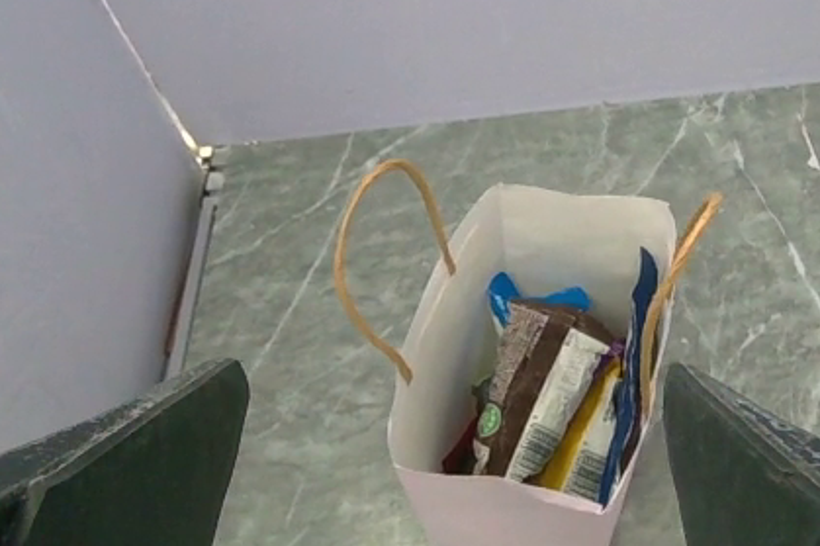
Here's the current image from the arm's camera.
What's the straight-line gap from fingertip to the paper bag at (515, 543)? A rough figure will do. Answer in a sentence. Answer: I'd put it at 22 cm.
